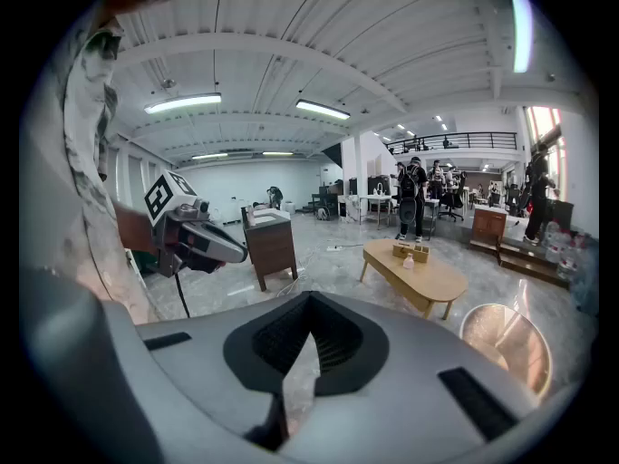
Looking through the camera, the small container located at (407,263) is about 0.9 m away.
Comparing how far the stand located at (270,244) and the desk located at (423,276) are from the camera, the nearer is the desk.
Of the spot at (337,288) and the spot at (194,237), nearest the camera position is the spot at (194,237).
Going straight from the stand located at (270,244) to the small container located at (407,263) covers 1.3 m.
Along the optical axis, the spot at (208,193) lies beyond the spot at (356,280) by 3.3 m.
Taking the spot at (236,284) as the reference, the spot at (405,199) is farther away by 0.6 m.
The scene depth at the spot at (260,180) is 5.7 m.
